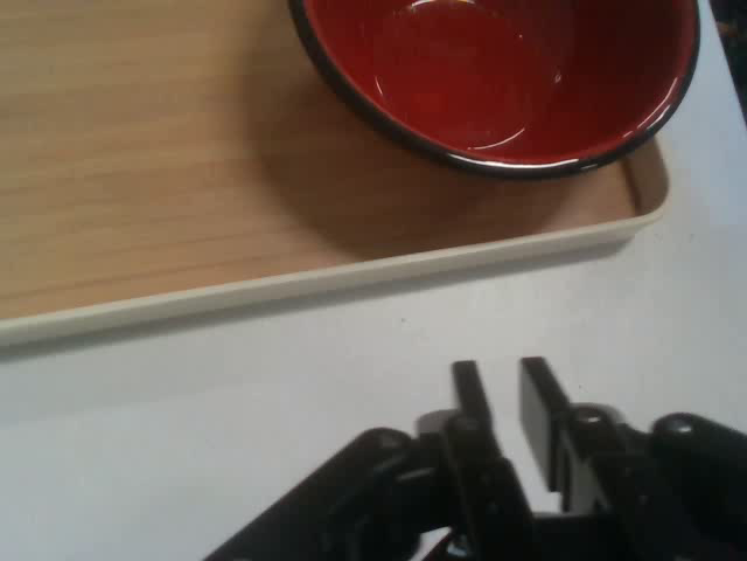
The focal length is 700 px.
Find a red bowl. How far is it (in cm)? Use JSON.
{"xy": [515, 88], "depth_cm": 31.3}
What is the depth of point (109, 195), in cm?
27.3
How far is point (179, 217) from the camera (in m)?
0.275
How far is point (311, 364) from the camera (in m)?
0.266
